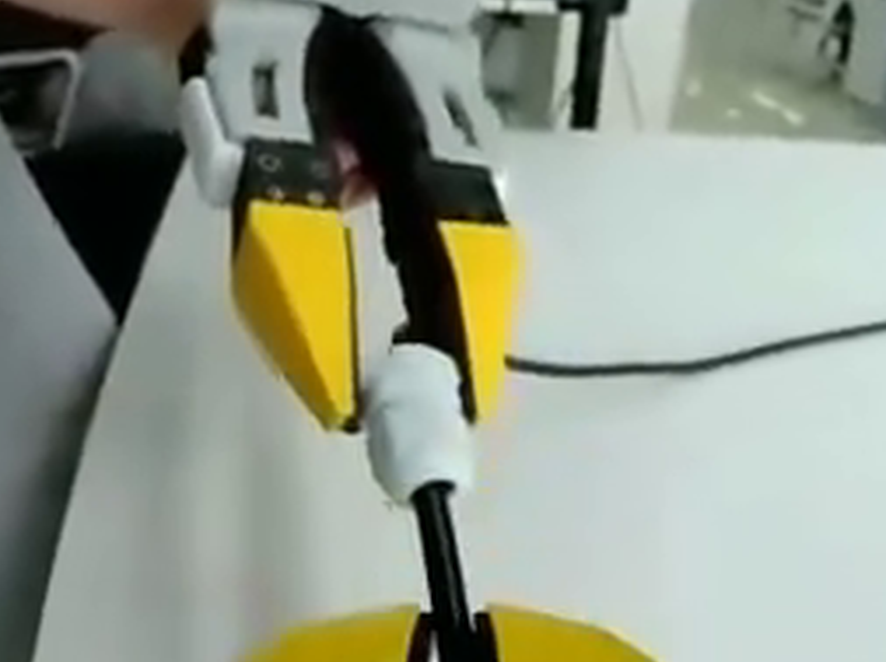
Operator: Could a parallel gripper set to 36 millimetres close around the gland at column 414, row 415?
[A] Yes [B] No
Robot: [A]
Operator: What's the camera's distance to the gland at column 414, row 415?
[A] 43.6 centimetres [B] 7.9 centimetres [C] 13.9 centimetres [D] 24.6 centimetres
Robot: [C]
